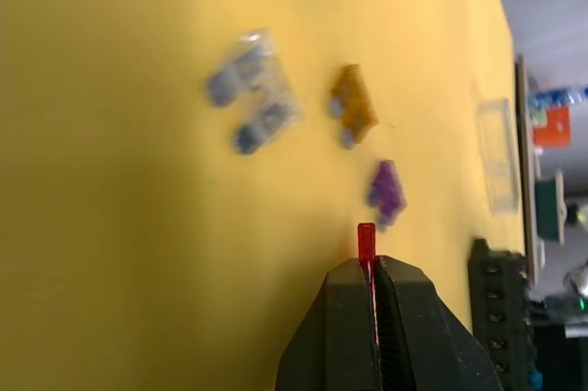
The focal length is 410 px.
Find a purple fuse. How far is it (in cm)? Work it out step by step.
Position in the image: (384, 195)
Opposite edges: (377, 171), (392, 222)
Apparent size = sqrt((392 - 377)**2 + (222 - 171)**2) = 53 px
Physical size ~ 1.9 cm
Distance from the camera = focal length * physical size / apparent size = 410 * 1.9 / 53 = 14.7 cm
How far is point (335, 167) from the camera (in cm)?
11.2
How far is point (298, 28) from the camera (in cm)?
9.9
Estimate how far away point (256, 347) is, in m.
0.080
